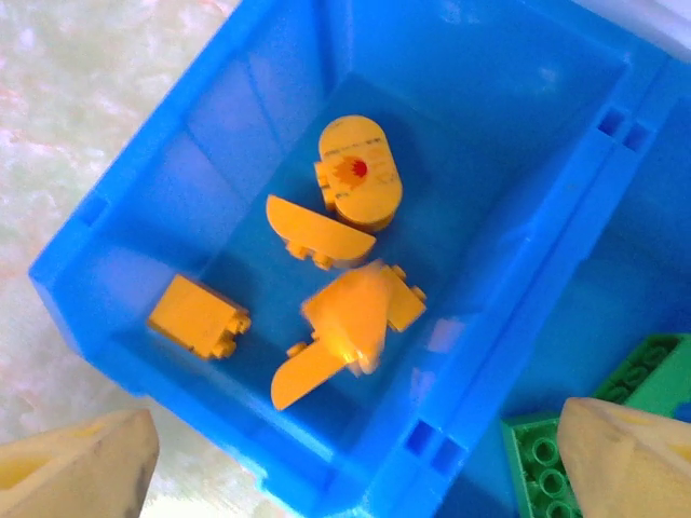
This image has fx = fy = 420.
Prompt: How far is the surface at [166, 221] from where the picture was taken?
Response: Approximately 0.190 m

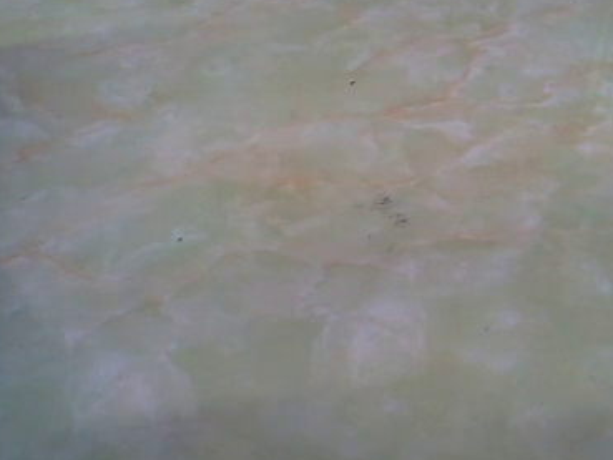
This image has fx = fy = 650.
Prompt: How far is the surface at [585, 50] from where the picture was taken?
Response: Approximately 0.290 m

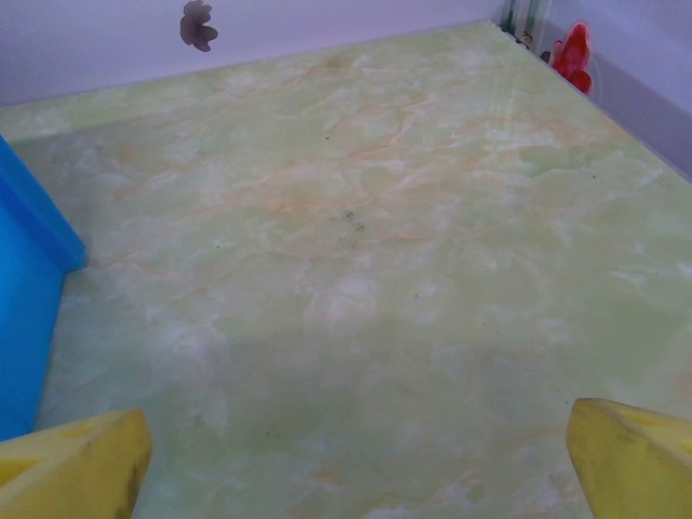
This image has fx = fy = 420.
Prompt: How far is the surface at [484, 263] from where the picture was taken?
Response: Approximately 0.204 m

